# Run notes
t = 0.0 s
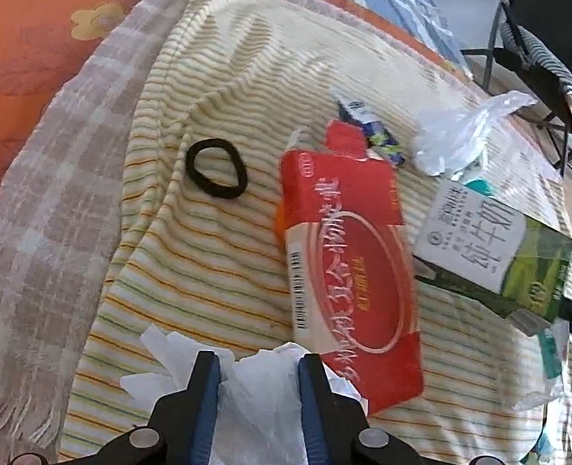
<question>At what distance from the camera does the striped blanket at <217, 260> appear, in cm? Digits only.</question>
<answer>20.3</answer>
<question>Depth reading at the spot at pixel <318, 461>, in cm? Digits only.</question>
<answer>7.9</answer>
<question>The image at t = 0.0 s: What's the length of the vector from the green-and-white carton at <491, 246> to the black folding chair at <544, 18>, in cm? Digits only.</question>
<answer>163.4</answer>
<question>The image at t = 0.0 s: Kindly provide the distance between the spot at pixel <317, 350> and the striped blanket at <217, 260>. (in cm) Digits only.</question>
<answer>7.2</answer>
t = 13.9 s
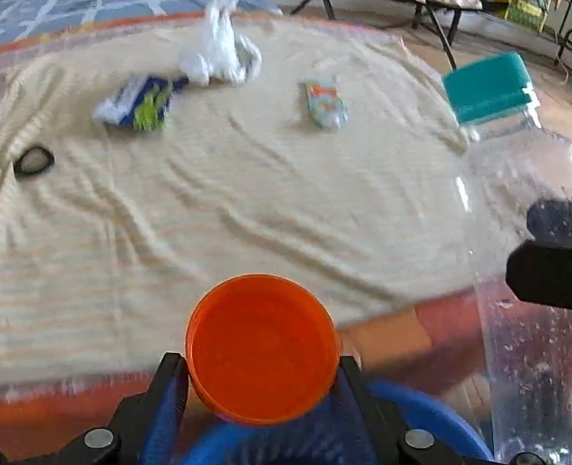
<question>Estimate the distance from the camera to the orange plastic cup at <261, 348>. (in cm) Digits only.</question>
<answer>11.6</answer>
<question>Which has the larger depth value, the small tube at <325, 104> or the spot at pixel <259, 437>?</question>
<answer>small tube at <325, 104></answer>
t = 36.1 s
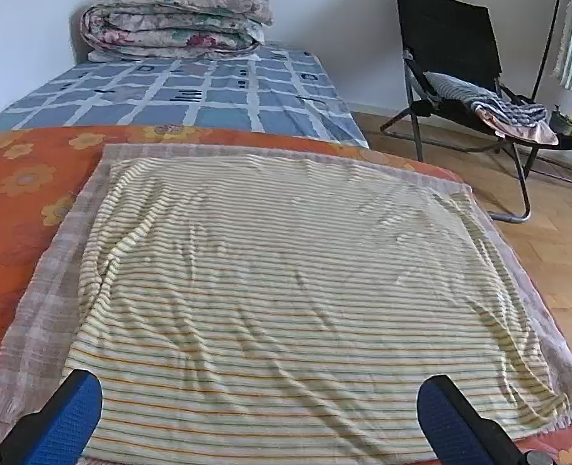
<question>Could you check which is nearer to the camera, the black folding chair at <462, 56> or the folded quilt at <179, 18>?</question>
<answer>folded quilt</answer>
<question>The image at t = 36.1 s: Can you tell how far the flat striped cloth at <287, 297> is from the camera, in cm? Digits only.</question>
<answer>39.8</answer>
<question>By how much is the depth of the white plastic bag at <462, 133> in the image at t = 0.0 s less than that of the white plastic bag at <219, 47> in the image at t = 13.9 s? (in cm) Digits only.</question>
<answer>6.6</answer>
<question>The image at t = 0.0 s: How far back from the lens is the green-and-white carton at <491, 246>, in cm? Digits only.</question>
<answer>22.3</answer>
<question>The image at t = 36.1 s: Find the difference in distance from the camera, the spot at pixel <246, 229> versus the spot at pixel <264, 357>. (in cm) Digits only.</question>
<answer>14.5</answer>
